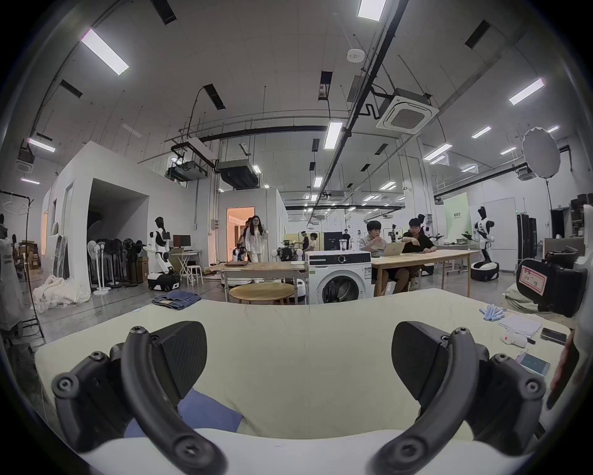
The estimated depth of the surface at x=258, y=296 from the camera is 1.66 meters.
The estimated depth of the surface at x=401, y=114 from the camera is 2.41 meters.
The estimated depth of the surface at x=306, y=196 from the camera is 9.22 meters.
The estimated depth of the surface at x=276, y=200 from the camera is 6.63 meters.
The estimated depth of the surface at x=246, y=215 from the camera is 6.62 meters.
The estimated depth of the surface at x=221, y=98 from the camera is 3.89 meters.
